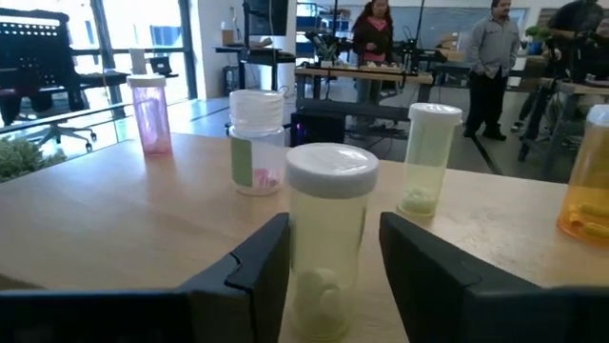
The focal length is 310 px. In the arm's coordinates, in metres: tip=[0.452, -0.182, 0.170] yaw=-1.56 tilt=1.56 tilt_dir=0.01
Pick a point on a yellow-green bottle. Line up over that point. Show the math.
Yellow-green bottle: at (331, 171)
Where the gripper would land: (337, 296)
Offset right in the image ≈ -0.005 m
Offset up in the image ≈ -0.020 m, after correcting for the viewing angle (in raw pixels, the point is above the landing spot)
Image right, in the arm's axes = (cos(yaw), sin(yaw)) = (cos(-1.56), sin(-1.56)) = (0.011, -1.000)
Image up, in the arm's axes = (-sin(yaw), cos(yaw)) = (1.000, 0.011)
Move = offset right · image right + offset up · image up = -0.005 · (0.011, -1.000) + (-0.020) · (1.000, 0.011) = (-0.020, 0.005) m
New position = tip + move = (0.452, -0.182) + (-0.020, 0.005) = (0.432, -0.177) m
Distance to move = √((-0.020)² + 0.005²) = 0.021 m
Lined up to begin with (within 0.02 m)? 0.021 ≥ 0.02, so no
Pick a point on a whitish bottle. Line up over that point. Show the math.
Whitish bottle: at (257, 143)
Where the gripper would land: (337, 296)
Offset right in the image ≈ -0.042 m
Offset up in the image ≈ 0.081 m
Image right, in the arm's axes = (cos(yaw), sin(yaw)) = (cos(-1.56), sin(-1.56)) = (0.011, -1.000)
Image up, in the arm's axes = (-sin(yaw), cos(yaw)) = (1.000, 0.011)
Move = offset right · image right + offset up · image up = -0.042 · (0.011, -1.000) + 0.081 · (1.000, 0.011) = (0.081, 0.043) m
New position = tip + move = (0.452, -0.182) + (0.081, 0.043) = (0.533, -0.139) m
Distance to move = √(0.081² + 0.043²) = 0.092 m
Lined up to begin with (within 0.02 m)? 0.092 ≥ 0.02, so no
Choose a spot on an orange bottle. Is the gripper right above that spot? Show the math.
Orange bottle: at (585, 191)
Where the gripper would land: (337, 296)
Offset right in the image ≈ 0.136 m
Offset up in the image ≈ 0.053 m
Image right, in the arm's axes = (cos(yaw), sin(yaw)) = (cos(-1.56), sin(-1.56)) = (0.011, -1.000)
Image up, in the arm's axes = (-sin(yaw), cos(yaw)) = (1.000, 0.011)
Move = offset right · image right + offset up · image up = 0.136 · (0.011, -1.000) + 0.053 · (1.000, 0.011) = (0.054, -0.135) m
New position = tip + move = (0.452, -0.182) + (0.054, -0.135) = (0.506, -0.317) m
Distance to move = √(0.054² + (-0.135)²) = 0.145 m
Lined up (within 0.02 m)? 0.145 ≥ 0.02, so no
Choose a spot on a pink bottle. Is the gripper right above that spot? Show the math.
Pink bottle: at (152, 114)
Where the gripper would land: (337, 296)
Offset right in the image ≈ -0.136 m
Offset up in the image ≈ 0.149 m
Image right, in the arm's axes = (cos(yaw), sin(yaw)) = (cos(-1.56), sin(-1.56)) = (0.011, -1.000)
Image up, in the arm's axes = (-sin(yaw), cos(yaw)) = (1.000, 0.011)
Move = offset right · image right + offset up · image up = -0.136 · (0.011, -1.000) + 0.149 · (1.000, 0.011) = (0.148, 0.138) m
New position = tip + move = (0.452, -0.182) + (0.148, 0.138) = (0.600, -0.044) m
Distance to move = √(0.148² + 0.138²) = 0.202 m
Lined up (within 0.02 m)? 0.202 ≥ 0.02, so no
